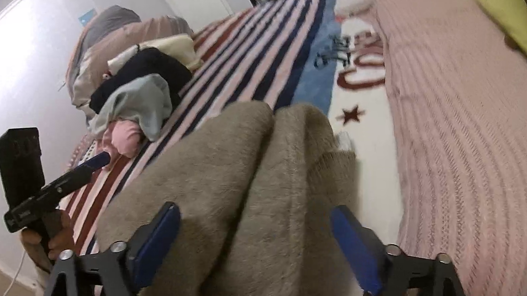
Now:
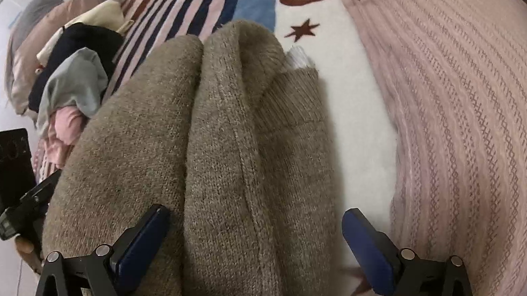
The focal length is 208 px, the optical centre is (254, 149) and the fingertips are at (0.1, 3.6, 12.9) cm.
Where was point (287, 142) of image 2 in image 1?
[322, 204]
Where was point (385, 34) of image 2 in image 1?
[411, 131]
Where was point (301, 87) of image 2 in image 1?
[340, 165]
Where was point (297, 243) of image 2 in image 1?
[314, 276]
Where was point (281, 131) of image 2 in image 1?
[320, 195]
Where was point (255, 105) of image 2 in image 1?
[308, 167]
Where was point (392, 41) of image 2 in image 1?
[414, 137]
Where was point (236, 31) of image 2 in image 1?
[304, 111]
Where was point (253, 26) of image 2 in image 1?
[315, 111]
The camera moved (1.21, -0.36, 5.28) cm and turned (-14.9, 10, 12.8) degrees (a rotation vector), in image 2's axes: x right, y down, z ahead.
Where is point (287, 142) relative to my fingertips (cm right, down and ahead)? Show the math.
Match in image 1: (322, 204)
Lens distortion: small
Without the rotation = (322, 204) rotated by (14.9, -10, -12.8) degrees = (286, 137)
Disparity in y = 137 - 142 = -5 px, too small to triangulate
Depth by eye ~ 13.5 cm
Right of the camera = (x - centre x) * depth / focal length = (287 - 254) * 13.5 / 208 = 2.1 cm
Down from the camera = (y - centre y) * depth / focal length = (142 - 149) * 13.5 / 208 = -0.5 cm
Offset = (right, down, depth) - fingertips = (2.1, -0.5, 13.5) - (0.1, 3.6, 12.9) = (2.0, -4.1, 0.6) cm
Is that point where the fingertips would close? no
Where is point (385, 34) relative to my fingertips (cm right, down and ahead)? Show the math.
Match in image 1: (411, 131)
Lens distortion: too large to triangulate
Depth by eye ~ 11.8 cm
Right of the camera ~ 10.2 cm
Down from the camera ~ -9.0 cm
Offset = (right, down, depth) - fingertips = (10.2, -9.0, 11.8) - (0.1, 3.6, 12.9) = (10.1, -12.6, -1.1) cm
Is that point where the fingertips would close? no
